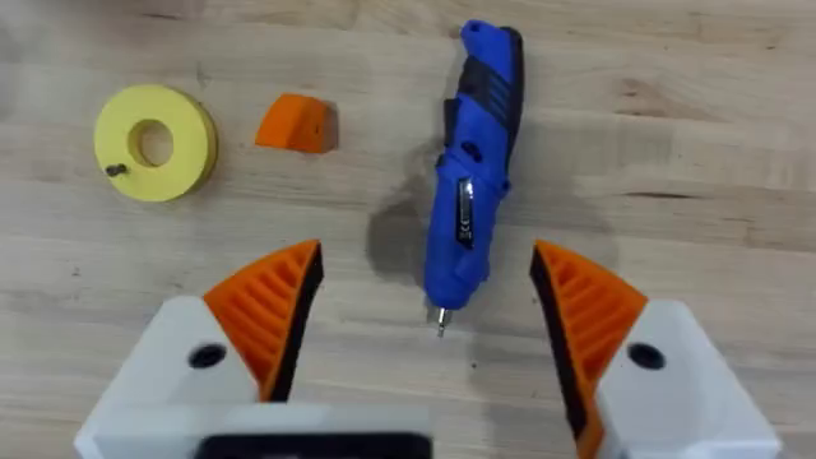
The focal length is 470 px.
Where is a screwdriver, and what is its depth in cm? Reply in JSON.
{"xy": [474, 166], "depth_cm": 32.4}
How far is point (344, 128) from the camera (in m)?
0.365
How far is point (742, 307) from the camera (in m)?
0.369
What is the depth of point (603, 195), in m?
0.364
